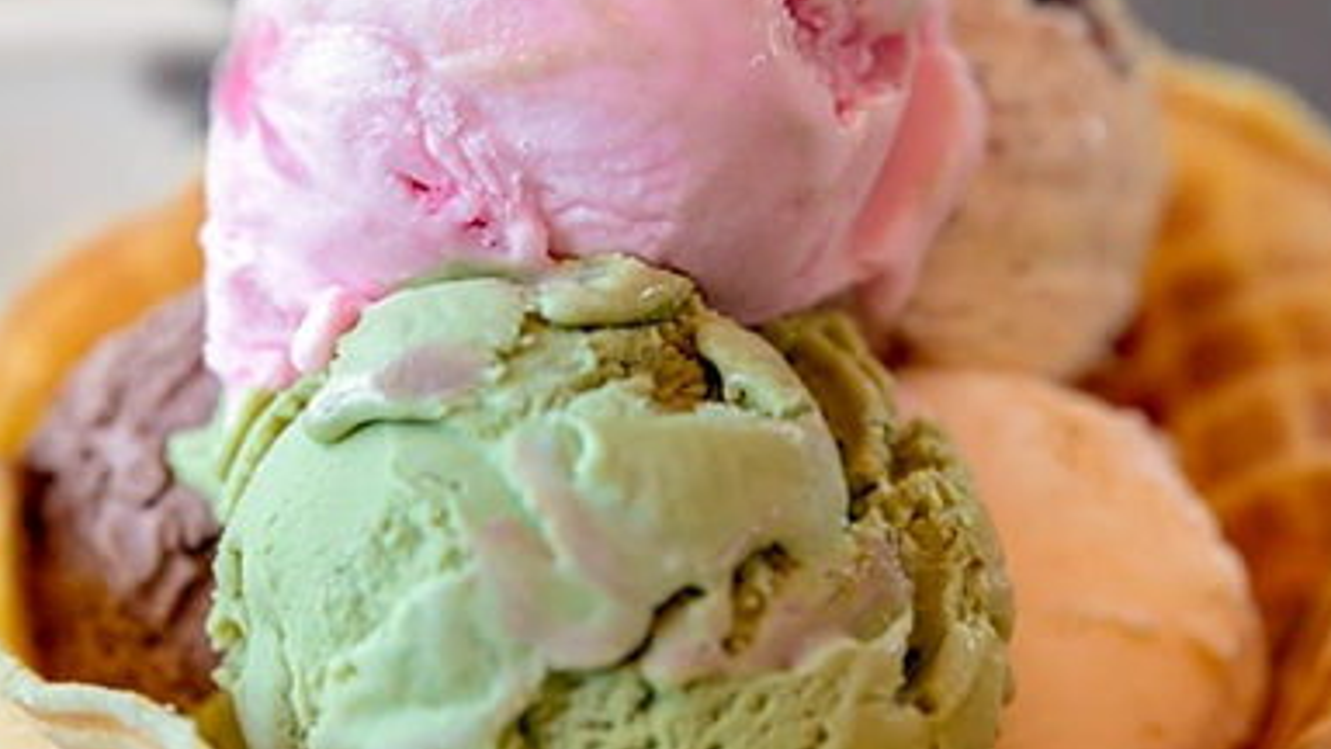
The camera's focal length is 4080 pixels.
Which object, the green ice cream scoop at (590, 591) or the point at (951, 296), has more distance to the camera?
The point at (951, 296)
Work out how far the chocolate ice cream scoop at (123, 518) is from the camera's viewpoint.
Around 0.349 metres
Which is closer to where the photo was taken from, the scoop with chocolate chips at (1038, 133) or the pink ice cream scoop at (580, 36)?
The pink ice cream scoop
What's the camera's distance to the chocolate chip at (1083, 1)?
Around 0.388 metres
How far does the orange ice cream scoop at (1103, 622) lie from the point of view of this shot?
Around 0.335 metres
